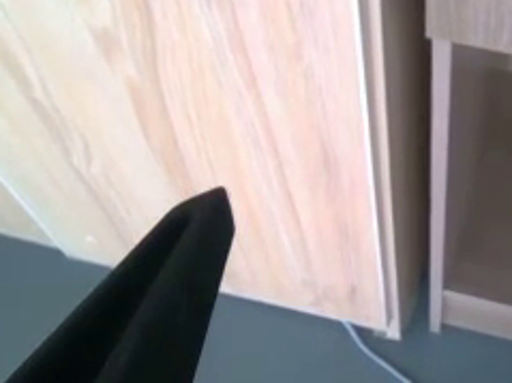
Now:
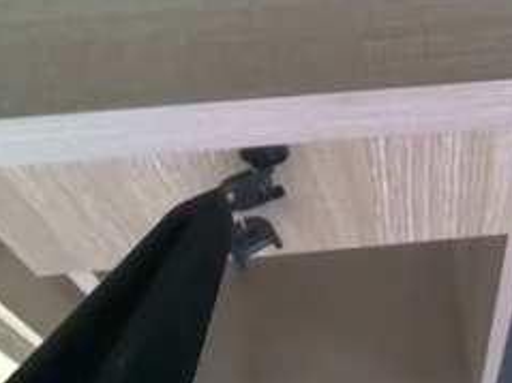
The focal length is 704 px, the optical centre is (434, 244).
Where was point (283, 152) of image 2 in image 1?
out of view
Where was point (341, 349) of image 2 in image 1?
out of view
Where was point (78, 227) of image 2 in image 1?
out of view
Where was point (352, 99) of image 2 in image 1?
out of view
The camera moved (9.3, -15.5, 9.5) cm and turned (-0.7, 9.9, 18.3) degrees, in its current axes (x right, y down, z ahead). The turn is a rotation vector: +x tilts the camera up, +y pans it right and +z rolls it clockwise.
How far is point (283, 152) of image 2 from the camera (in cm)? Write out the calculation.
In image 1: out of view, so can't triangulate
Depth ≈ 33.7 cm
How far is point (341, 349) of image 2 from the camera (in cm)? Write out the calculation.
In image 1: out of view, so can't triangulate
Depth ≈ 86.4 cm
